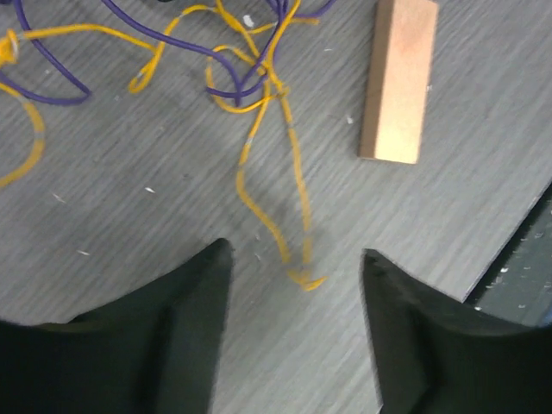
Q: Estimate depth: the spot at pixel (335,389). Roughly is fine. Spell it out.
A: one hundred ninety-five millimetres
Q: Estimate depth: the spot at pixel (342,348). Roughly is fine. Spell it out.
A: one hundred ninety-three millimetres
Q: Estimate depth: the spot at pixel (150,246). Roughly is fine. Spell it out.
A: one hundred fifty-seven millimetres
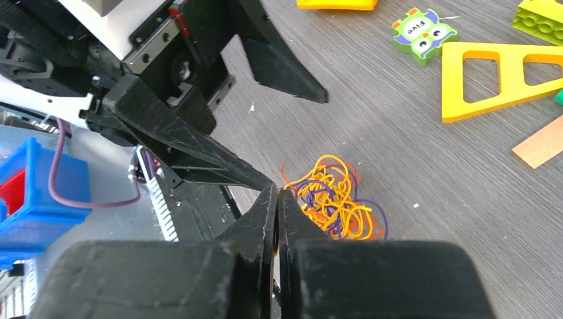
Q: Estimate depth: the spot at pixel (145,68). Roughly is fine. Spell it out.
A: one hundred seventy-nine millimetres
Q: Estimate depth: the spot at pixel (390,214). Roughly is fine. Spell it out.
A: three hundred twenty-three millimetres
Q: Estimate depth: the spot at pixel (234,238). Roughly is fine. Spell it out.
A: eighty-one millimetres
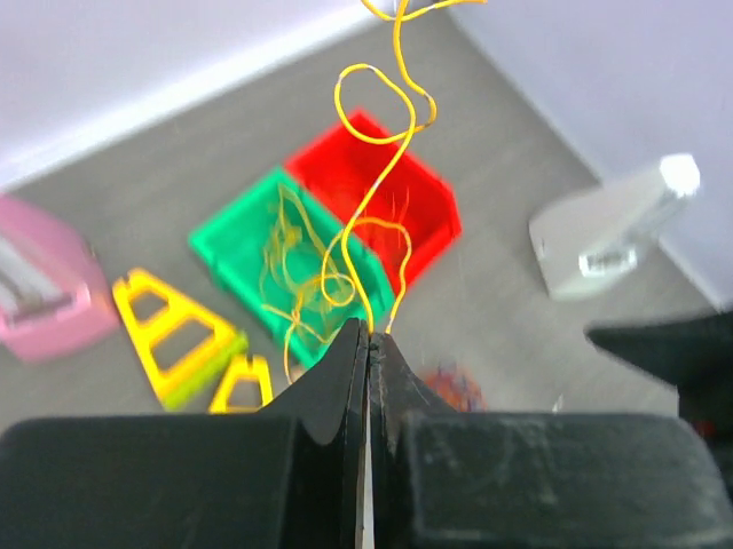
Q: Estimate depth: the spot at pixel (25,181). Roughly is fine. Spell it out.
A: five hundred thirty-four millimetres
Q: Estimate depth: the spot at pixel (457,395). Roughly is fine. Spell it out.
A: five hundred forty millimetres
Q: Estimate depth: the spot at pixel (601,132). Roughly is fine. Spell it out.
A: six hundred ninety-seven millimetres
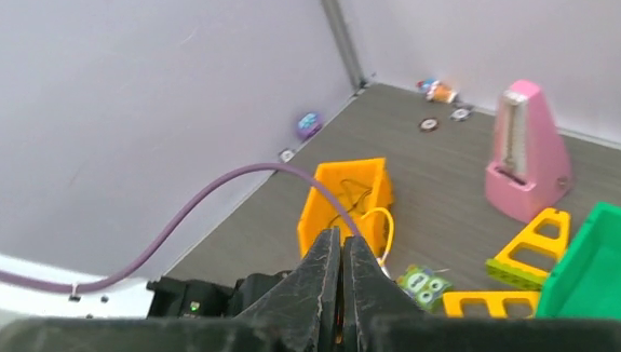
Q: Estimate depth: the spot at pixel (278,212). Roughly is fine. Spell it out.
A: eight hundred eighty-two millimetres
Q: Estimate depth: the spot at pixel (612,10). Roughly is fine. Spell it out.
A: five hundred ninety-five millimetres
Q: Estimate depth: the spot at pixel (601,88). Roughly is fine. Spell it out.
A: six hundred seventy-seven millimetres
